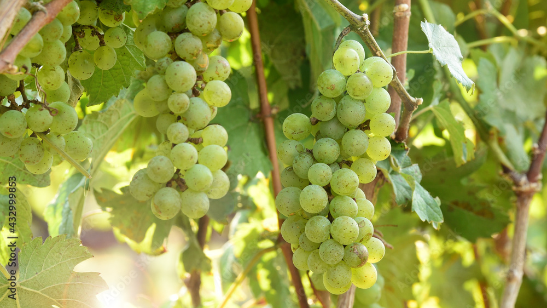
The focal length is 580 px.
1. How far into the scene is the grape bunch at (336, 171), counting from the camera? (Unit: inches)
Roughly 13.0 inches from the viewpoint.
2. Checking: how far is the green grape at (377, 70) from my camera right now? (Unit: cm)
Its depth is about 33.3 centimetres.
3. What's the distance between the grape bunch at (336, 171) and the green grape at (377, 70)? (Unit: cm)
Somewhere around 6.3 centimetres.
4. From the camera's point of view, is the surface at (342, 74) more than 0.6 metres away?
no
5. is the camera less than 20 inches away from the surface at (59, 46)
yes
